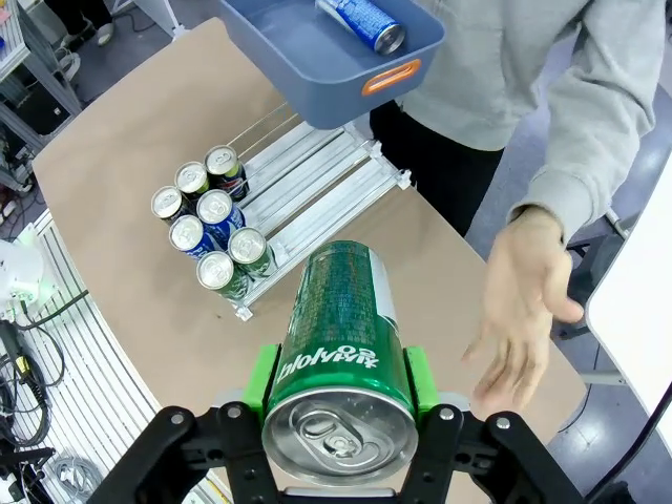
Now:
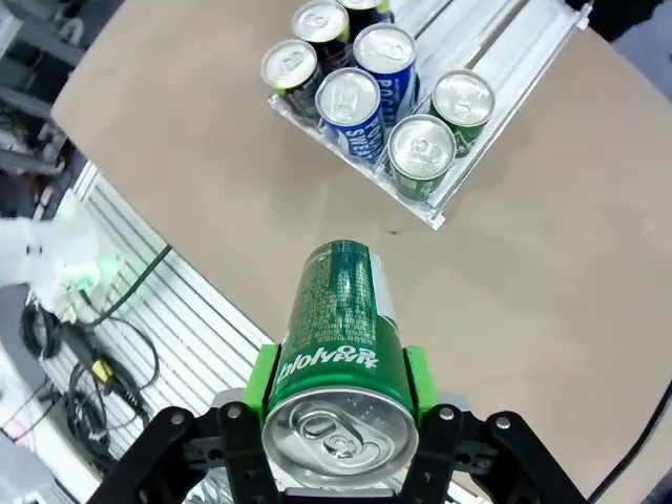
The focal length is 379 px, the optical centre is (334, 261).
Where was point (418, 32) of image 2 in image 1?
[272, 182]
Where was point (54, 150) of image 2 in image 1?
[25, 172]
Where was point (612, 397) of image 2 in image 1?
hidden
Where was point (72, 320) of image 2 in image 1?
[11, 320]
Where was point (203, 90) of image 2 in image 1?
[131, 190]
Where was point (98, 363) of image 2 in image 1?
[20, 358]
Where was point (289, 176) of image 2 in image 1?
[166, 265]
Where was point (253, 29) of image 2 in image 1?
[173, 155]
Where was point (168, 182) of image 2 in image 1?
[96, 247]
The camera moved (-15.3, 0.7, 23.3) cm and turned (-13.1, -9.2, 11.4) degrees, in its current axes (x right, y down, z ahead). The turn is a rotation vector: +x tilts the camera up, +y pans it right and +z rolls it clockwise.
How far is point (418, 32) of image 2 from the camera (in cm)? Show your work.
Same point in image 1: (272, 182)
Lens distortion: too large to triangulate
Estimated depth ≈ 40.0 cm
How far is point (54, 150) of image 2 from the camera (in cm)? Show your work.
Same point in image 1: (25, 172)
Lens distortion: too large to triangulate
Estimated depth ≈ 138.5 cm
